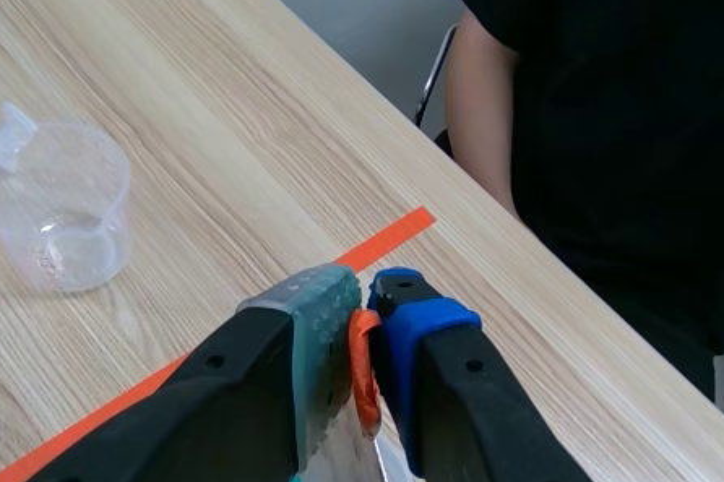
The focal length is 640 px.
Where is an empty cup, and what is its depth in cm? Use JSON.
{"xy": [49, 202], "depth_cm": 46.2}
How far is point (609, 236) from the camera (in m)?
0.71
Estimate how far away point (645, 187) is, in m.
0.68
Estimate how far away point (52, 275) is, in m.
0.41
